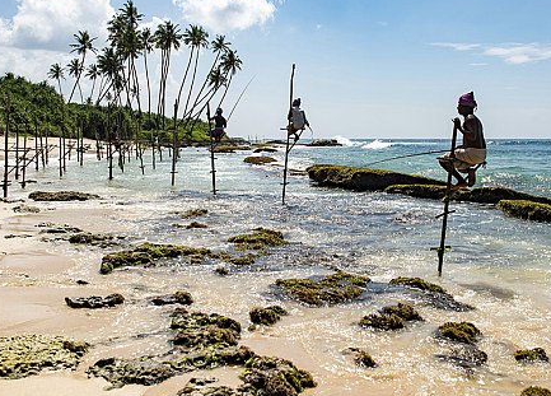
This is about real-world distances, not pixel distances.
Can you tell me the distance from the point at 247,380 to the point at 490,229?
13.8m

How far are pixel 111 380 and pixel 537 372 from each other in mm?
5023

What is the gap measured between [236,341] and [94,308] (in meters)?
2.64

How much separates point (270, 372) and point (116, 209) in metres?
16.3

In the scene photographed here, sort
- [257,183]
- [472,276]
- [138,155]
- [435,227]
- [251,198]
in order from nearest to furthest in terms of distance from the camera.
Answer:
[472,276] < [435,227] < [251,198] < [257,183] < [138,155]

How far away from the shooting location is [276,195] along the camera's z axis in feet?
88.7

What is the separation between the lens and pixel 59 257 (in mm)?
11663

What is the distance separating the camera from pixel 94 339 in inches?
267

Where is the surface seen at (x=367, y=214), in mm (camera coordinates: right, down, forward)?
(3734, 666, 20280)

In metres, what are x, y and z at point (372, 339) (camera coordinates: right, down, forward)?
(1.39, 2.00, 7.23)

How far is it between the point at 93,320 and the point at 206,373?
252 centimetres

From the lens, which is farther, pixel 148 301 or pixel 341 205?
pixel 341 205

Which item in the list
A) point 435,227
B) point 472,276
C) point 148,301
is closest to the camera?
point 148,301

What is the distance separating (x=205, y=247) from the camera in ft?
44.6

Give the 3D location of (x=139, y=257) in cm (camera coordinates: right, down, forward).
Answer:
(-297, 130, 1139)

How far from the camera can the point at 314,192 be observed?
28.3 m

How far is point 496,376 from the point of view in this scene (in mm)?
6089

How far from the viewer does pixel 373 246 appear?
47.1ft

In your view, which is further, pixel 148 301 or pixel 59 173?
pixel 59 173

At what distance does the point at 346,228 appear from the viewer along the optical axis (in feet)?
56.7

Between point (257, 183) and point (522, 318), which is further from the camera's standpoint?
point (257, 183)

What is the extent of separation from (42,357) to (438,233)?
12.6 m

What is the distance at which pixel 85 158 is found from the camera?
6130 cm
